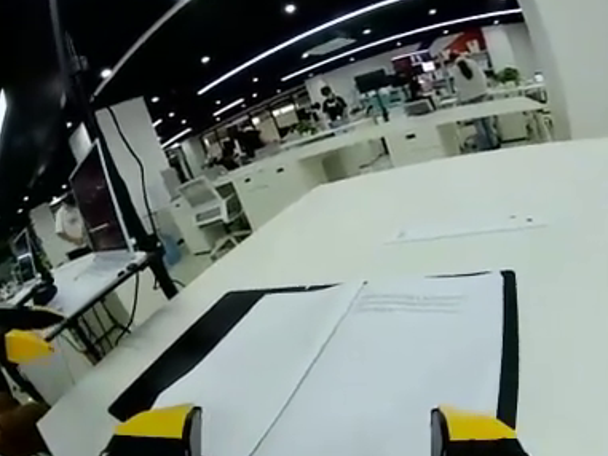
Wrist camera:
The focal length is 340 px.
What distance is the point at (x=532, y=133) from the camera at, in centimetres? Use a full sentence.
The point at (x=532, y=133) appears at a camera distance of 385.6 centimetres.
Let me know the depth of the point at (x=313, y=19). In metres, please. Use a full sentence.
The distance between the lens and the point at (x=313, y=19) is 4.558 metres.
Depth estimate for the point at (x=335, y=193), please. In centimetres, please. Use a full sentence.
The distance between the lens and the point at (x=335, y=193) is 107.7 centimetres.
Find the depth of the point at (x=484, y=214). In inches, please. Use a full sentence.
The estimated depth of the point at (x=484, y=214) from the camera is 21.2 inches.
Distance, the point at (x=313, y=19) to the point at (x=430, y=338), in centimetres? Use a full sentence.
As the crow flies, the point at (x=313, y=19) to the point at (x=430, y=338) is 543.8 centimetres.
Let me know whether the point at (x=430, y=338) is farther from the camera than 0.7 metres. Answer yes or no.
No
